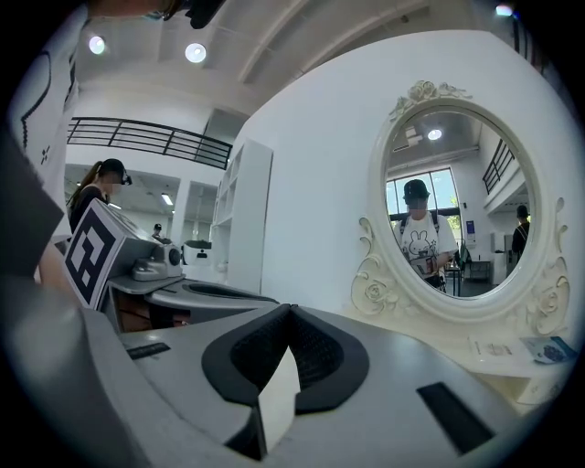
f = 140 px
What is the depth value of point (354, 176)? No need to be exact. 49 centimeters
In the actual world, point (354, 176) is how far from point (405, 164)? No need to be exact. 19 centimeters
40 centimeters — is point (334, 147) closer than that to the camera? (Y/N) N
